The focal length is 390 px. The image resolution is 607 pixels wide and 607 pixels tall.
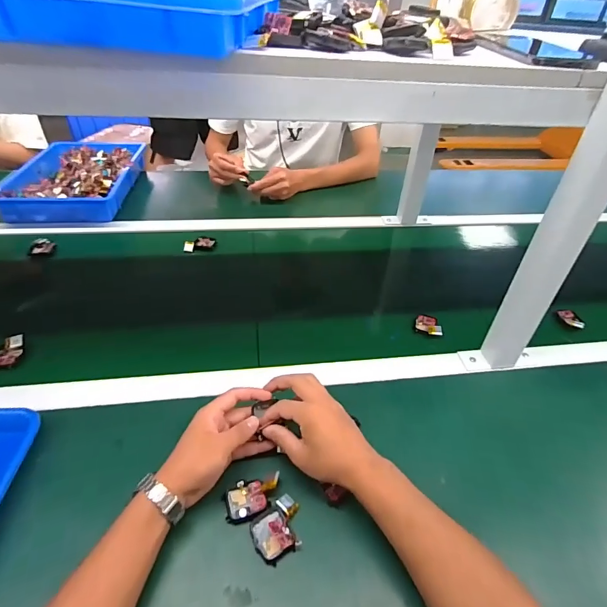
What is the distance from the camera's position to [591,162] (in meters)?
0.394

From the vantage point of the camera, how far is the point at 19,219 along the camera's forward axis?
2.646 ft

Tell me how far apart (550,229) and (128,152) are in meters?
1.017

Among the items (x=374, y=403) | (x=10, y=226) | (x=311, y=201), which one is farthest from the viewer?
(x=311, y=201)

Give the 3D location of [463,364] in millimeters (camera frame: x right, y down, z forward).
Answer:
(248, 91, 604)

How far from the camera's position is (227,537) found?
16.91 inches

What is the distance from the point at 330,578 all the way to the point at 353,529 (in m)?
0.049

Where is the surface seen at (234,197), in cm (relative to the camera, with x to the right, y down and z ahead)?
(-17.4, -27.5, 98.3)

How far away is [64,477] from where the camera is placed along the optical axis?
0.477 m

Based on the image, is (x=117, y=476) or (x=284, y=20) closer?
(x=284, y=20)

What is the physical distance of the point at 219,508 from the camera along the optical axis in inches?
17.63

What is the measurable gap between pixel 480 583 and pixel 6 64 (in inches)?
22.47

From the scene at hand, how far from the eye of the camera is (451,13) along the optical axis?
520 mm

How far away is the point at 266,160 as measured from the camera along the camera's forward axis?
44.48 inches

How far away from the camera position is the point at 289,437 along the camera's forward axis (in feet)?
1.465

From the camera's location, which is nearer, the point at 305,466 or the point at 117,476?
the point at 305,466

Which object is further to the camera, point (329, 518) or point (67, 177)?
point (67, 177)

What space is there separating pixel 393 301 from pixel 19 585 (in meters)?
0.876

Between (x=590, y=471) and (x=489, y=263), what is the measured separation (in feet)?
1.534

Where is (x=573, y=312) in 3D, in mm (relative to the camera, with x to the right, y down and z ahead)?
(483, 13, 682)

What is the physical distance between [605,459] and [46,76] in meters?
0.732

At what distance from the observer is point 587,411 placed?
0.543 metres

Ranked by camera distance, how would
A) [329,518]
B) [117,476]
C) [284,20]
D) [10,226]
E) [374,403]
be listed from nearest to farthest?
[284,20] → [329,518] → [117,476] → [374,403] → [10,226]
